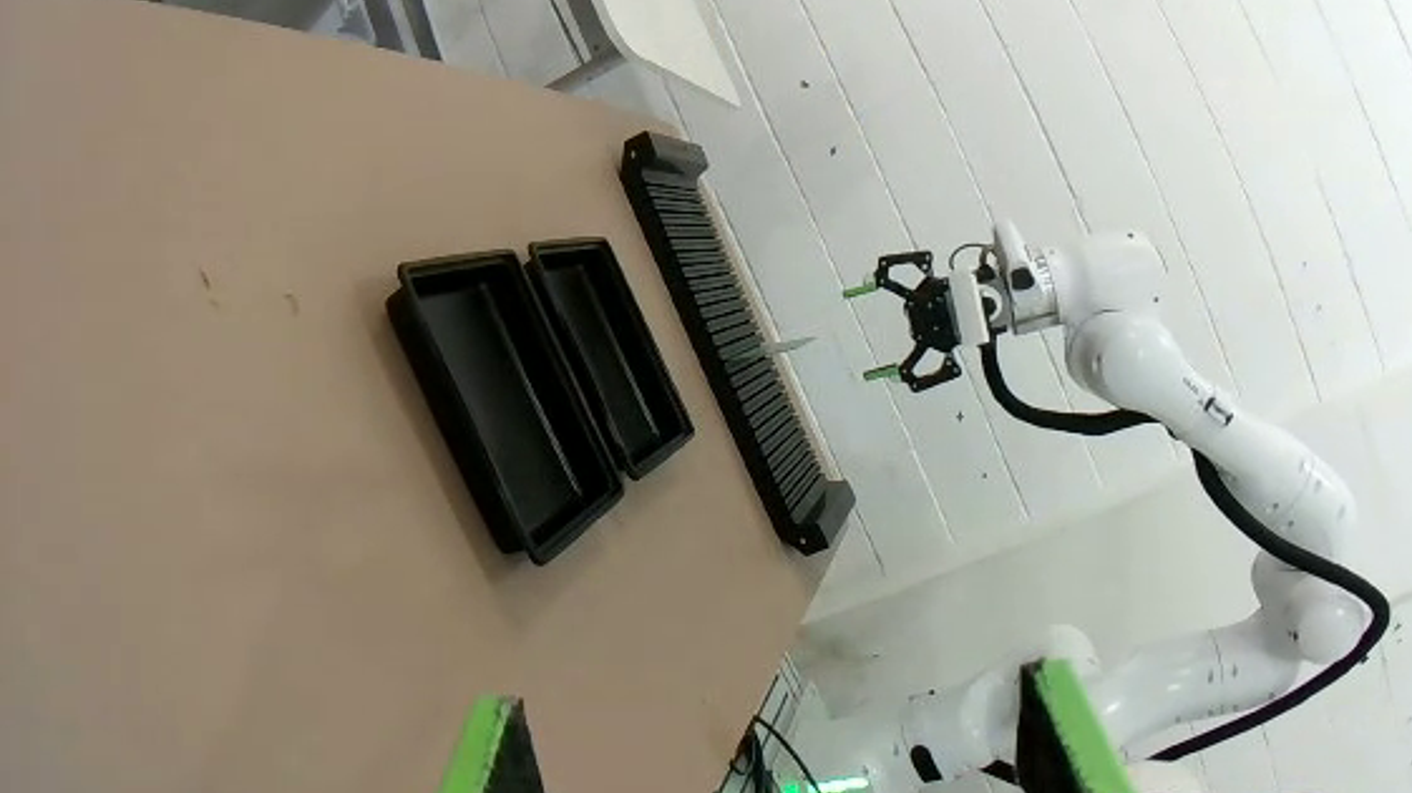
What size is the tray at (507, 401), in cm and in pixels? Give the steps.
Real size ≈ 18.9 cm
Edge pixels: (440, 261), (572, 541)
Apparent size = √((572 − 440)² + (541 − 261)²) = 310 px
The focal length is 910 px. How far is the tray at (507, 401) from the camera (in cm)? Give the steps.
Distance from the camera = focal length × real size ÷ apparent size = 910 × 18.9 ÷ 310 = 55.5 cm
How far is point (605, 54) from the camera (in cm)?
135.5
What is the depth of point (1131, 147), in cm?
187.1
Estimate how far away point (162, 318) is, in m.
0.331
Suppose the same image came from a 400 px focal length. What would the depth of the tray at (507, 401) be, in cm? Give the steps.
Distance from the camera = focal length × real size ÷ apparent size = 400 × 18.9 ÷ 310 = 24.4 cm
